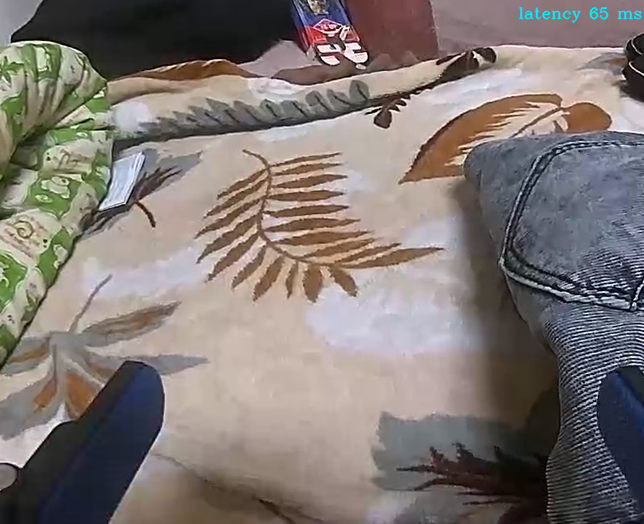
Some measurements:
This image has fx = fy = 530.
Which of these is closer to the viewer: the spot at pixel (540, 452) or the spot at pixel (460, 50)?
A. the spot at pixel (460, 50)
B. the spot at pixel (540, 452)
B
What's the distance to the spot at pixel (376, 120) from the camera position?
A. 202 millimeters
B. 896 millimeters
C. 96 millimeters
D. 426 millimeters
D
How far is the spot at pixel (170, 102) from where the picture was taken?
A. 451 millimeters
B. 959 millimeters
A
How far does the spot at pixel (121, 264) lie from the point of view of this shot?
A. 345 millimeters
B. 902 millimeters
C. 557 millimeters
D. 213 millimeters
A
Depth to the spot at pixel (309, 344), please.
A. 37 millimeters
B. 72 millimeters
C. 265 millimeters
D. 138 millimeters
C
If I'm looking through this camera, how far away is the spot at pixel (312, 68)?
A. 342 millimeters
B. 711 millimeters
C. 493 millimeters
C
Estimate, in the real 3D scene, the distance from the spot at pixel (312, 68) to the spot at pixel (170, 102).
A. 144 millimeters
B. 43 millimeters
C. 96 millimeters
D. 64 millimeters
A
